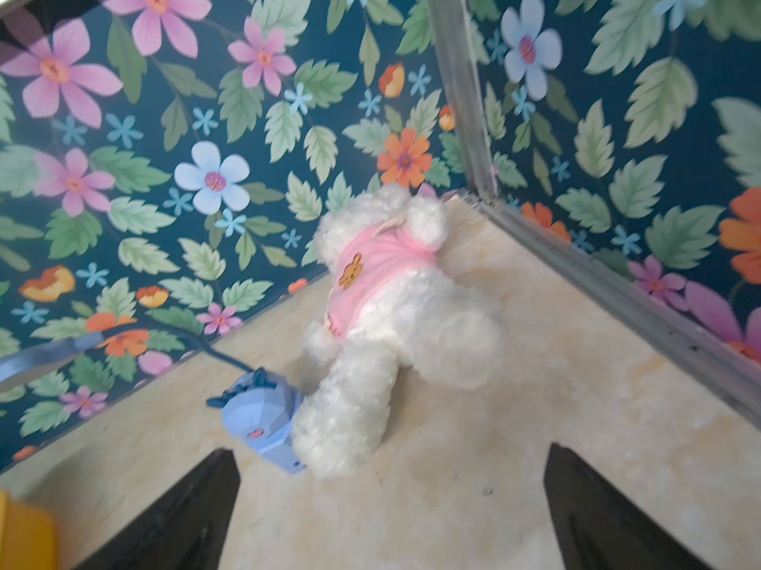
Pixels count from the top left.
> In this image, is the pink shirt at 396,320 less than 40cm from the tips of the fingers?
Yes.
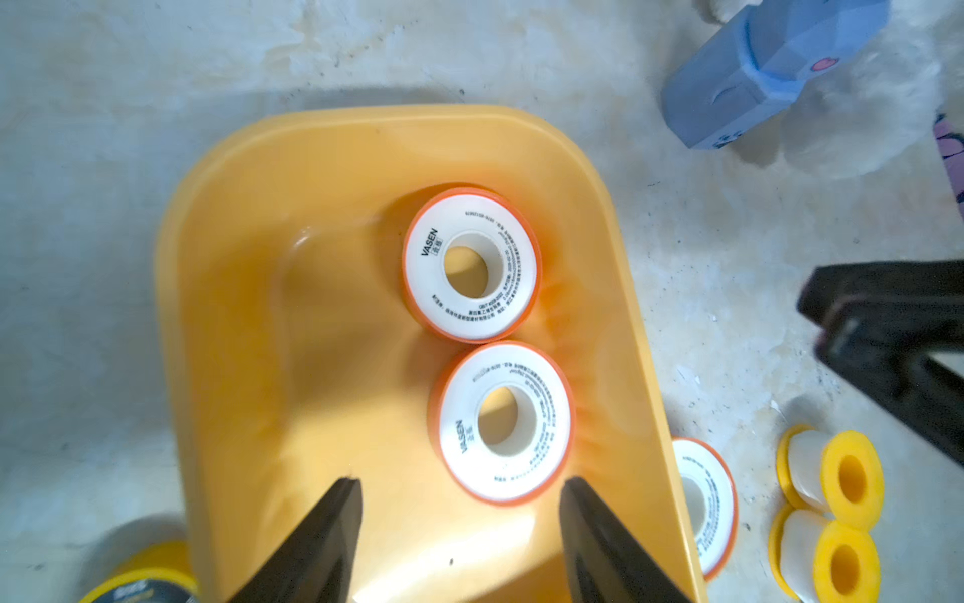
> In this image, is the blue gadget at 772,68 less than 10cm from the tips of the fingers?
No.
